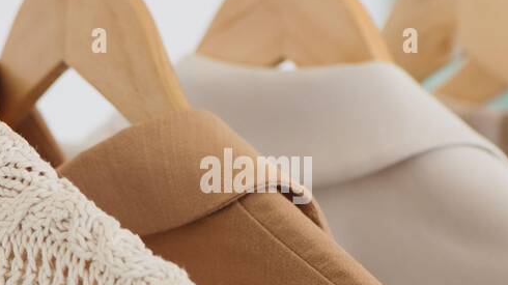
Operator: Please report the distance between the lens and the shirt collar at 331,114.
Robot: About 1.52m.
